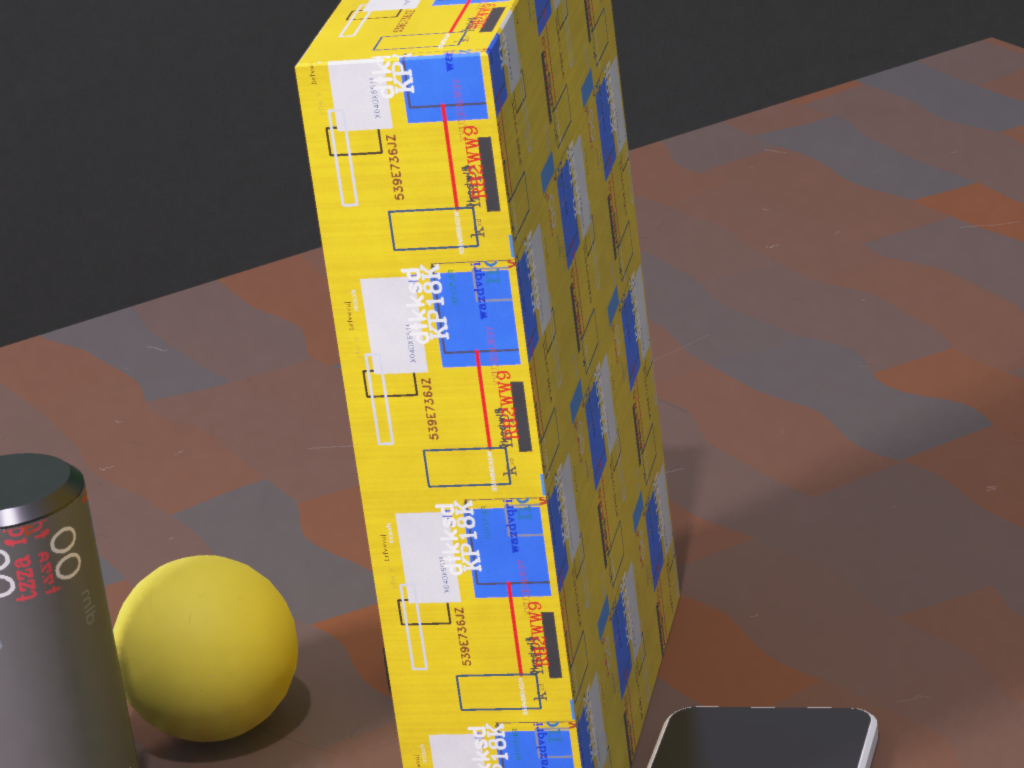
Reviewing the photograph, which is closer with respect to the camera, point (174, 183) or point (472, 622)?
point (472, 622)

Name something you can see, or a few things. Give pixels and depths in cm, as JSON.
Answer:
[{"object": "ball", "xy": [205, 648], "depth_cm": 121.4}]

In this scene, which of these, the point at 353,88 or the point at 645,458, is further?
the point at 645,458

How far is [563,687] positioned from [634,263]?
20.1cm

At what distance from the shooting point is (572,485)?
1.116m

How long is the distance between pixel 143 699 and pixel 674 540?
239mm

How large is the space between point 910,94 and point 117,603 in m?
0.612

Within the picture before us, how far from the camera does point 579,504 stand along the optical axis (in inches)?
44.35

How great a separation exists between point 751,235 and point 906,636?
1.367 feet

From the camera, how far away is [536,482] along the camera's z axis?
107.3 centimetres

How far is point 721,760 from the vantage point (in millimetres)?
1179

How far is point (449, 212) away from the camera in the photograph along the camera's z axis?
3.414 feet

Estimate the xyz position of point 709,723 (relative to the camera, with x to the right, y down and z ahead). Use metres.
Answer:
(0.068, 0.118, 1.204)

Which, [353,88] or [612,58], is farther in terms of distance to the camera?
[612,58]

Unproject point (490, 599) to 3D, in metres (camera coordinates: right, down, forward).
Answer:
(-0.007, 0.068, 1.093)

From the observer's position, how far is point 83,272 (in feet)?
12.981

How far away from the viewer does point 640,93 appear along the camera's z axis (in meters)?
4.292

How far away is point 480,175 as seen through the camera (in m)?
1.034
